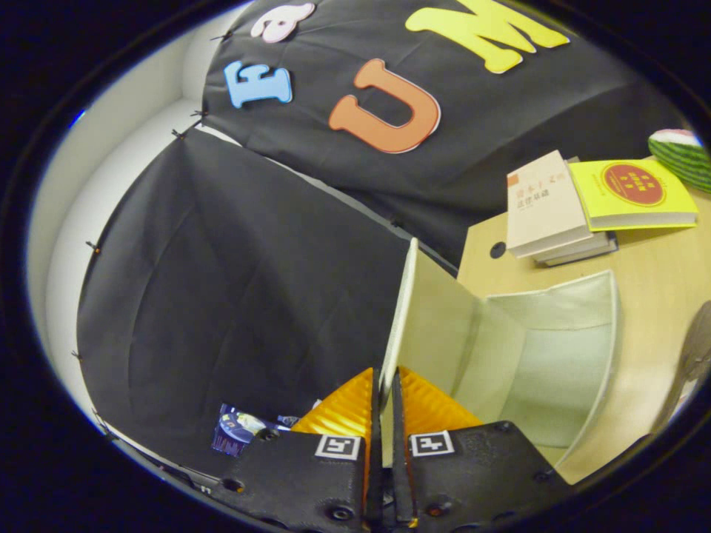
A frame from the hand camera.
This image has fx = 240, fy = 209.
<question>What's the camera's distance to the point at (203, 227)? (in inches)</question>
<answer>30.2 inches</answer>
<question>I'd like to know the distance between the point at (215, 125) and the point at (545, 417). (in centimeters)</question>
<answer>160.1 centimeters</answer>
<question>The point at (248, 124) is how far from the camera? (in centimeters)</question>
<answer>81.3 centimeters</answer>
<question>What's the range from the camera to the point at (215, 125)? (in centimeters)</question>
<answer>84.8 centimeters</answer>
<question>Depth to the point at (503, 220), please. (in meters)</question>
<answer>0.607 meters</answer>
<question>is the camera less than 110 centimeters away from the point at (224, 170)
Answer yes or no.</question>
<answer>Yes</answer>
